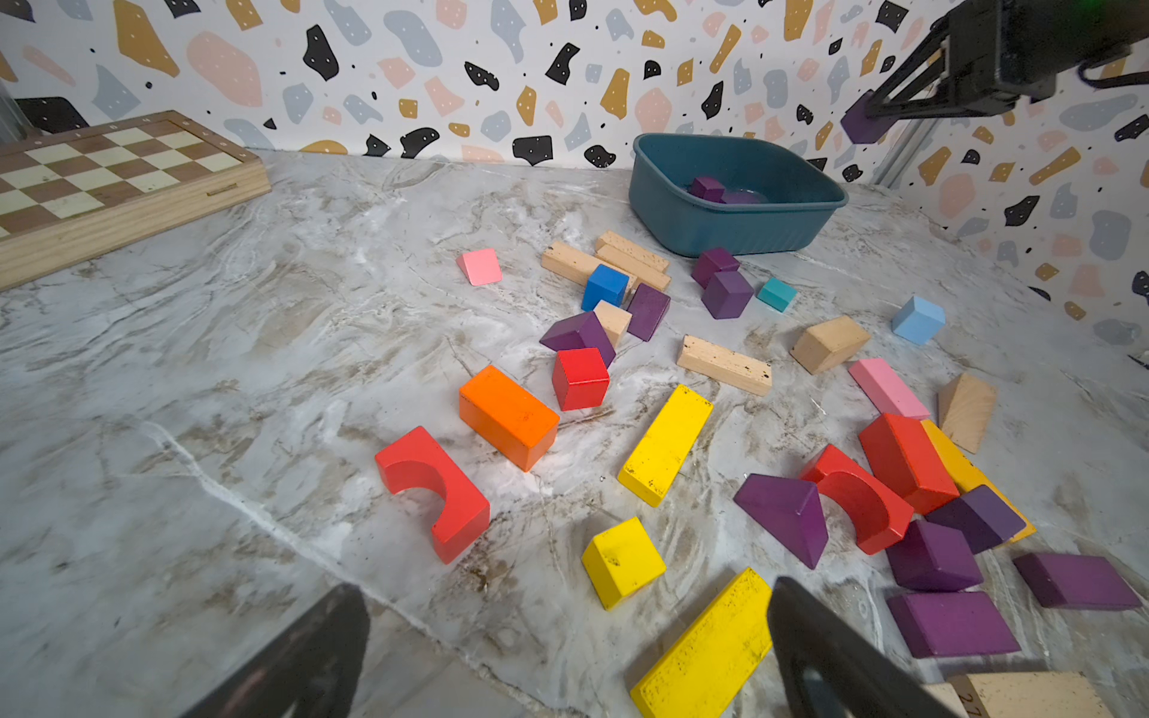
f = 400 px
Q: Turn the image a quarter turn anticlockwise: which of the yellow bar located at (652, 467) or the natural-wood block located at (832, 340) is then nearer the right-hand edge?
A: the yellow bar
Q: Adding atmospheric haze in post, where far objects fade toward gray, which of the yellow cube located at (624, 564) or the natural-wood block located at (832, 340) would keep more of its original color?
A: the yellow cube
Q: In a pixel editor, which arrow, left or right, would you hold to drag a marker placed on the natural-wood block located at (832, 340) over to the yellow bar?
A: left
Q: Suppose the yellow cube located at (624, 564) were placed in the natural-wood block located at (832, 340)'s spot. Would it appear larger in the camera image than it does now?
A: no
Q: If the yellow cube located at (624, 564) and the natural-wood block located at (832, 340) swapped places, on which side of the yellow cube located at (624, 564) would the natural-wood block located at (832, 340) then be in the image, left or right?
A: left
